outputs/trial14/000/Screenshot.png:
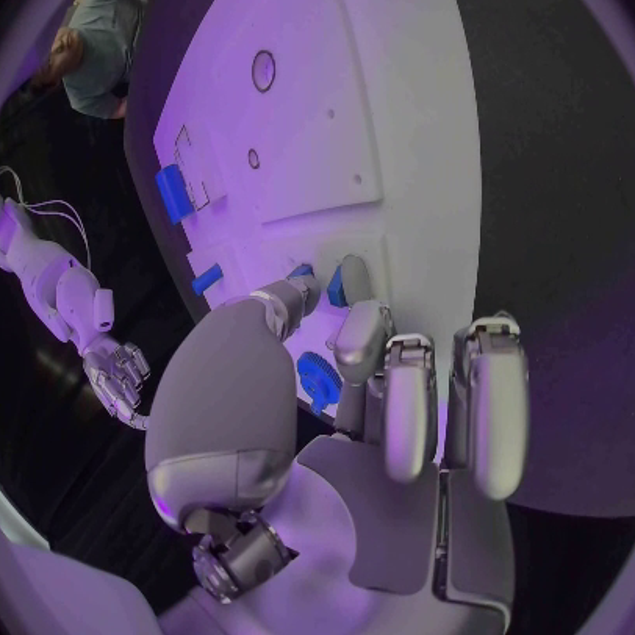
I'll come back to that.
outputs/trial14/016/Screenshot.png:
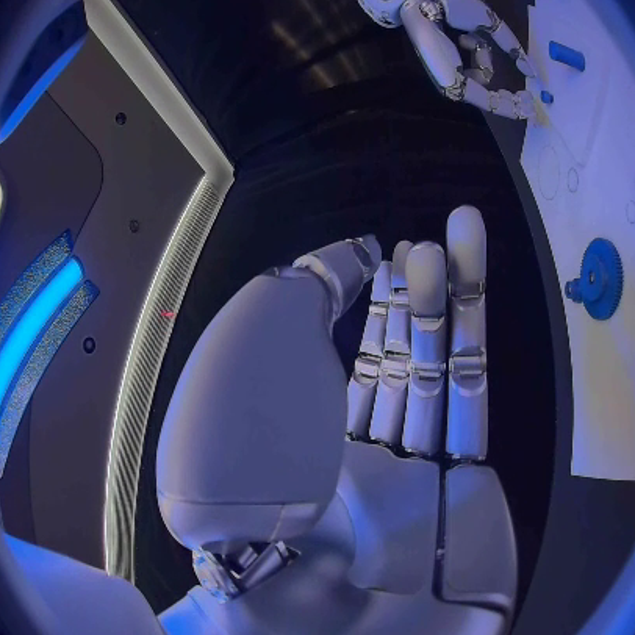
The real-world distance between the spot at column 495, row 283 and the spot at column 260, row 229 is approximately 1115 millimetres.
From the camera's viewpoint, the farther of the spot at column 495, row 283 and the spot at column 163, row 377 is the spot at column 163, row 377.
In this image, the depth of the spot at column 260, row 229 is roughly 1124 millimetres.
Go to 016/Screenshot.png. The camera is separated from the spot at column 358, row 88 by 1011 millimetres.
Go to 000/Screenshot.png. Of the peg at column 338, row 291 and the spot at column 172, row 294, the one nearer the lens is the peg at column 338, row 291.
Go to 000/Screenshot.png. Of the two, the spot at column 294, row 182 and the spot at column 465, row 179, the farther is the spot at column 294, row 182.
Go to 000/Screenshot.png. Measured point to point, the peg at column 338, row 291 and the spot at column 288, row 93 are 102 millimetres apart.
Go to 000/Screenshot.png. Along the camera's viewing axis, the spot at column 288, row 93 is 97 millimetres out.
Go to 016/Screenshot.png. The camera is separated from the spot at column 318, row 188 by 1009 millimetres.
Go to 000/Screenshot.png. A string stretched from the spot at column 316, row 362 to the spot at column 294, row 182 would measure 147 millimetres.
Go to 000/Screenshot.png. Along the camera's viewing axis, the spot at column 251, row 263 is 217 millimetres out.
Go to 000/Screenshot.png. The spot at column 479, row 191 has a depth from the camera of 73 millimetres.
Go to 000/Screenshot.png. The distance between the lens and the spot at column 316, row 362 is 225 millimetres.
